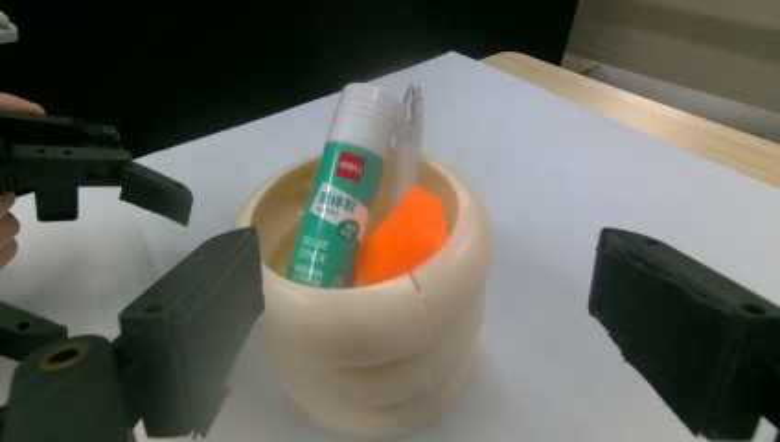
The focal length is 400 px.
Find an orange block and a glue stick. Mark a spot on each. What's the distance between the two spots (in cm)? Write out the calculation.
Orange block: pixel (411, 234), depth ≈ 13.3 cm
Glue stick: pixel (337, 210), depth ≈ 14.7 cm
Offset across the image ≈ 2.7 cm
Depth offset = 14.7 − 13.3 = 1.4 cm
Total distance = √(offset across the image² + depth offset²) = √(2.7² + 1.4²) = 3.0 cm
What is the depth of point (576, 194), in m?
0.291
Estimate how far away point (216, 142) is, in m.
0.397
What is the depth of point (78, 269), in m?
0.280
